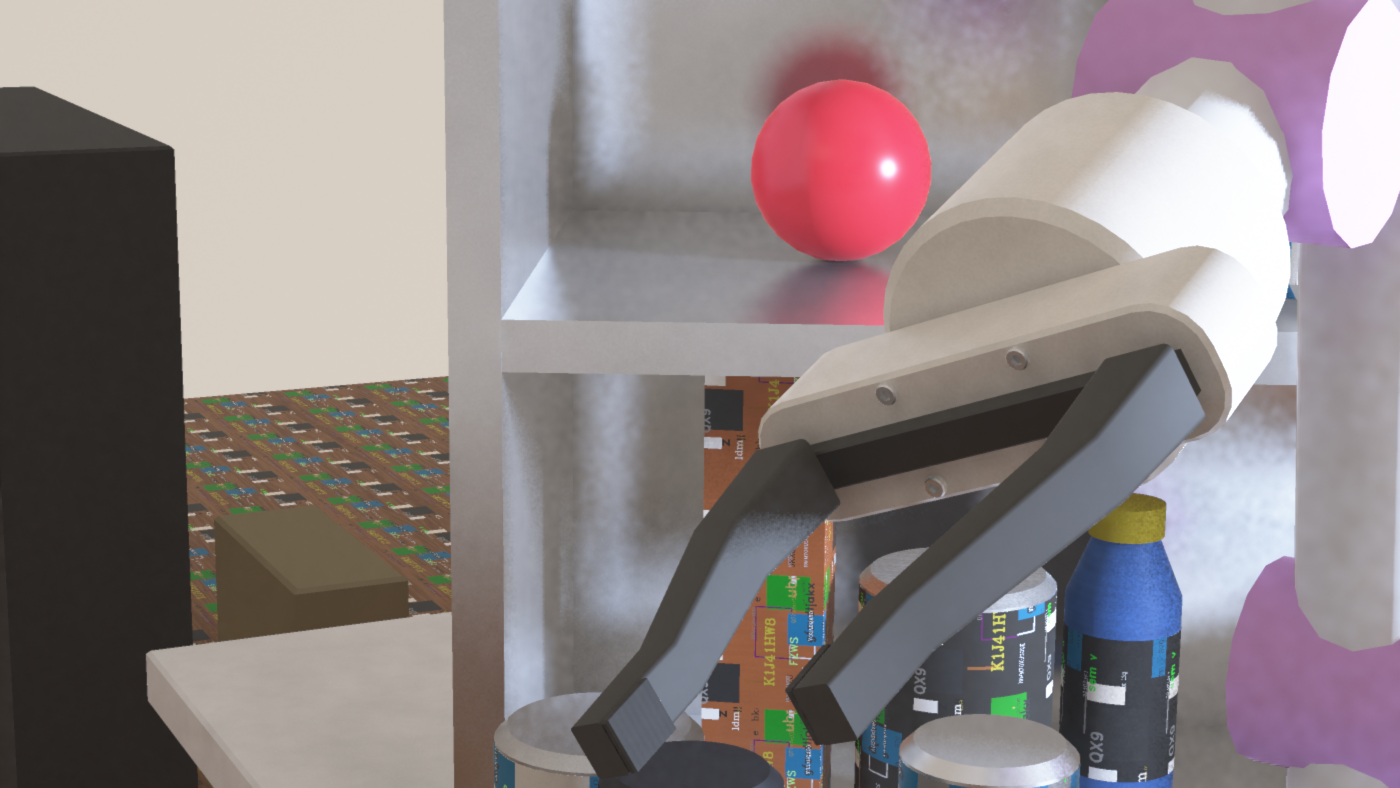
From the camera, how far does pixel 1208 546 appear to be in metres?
1.05

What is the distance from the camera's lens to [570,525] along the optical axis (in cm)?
104.3

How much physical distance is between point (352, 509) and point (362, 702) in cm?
331.8

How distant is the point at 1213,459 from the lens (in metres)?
1.04

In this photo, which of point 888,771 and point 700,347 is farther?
point 888,771

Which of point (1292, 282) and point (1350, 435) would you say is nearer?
point (1350, 435)

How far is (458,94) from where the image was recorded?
763 millimetres

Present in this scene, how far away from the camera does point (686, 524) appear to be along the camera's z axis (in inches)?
41.53

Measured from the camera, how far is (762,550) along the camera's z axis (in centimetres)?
50.2

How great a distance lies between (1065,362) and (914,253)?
0.06 metres

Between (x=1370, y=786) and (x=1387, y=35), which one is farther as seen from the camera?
(x=1370, y=786)

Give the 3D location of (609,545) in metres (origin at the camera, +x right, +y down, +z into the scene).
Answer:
(-0.040, 0.066, 1.058)

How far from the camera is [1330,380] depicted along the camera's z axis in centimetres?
66.1

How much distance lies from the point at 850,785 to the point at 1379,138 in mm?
462

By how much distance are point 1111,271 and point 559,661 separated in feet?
1.78

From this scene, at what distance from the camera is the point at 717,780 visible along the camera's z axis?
2.229 ft

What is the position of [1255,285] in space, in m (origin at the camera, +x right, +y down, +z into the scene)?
(0.110, -0.022, 0.481)
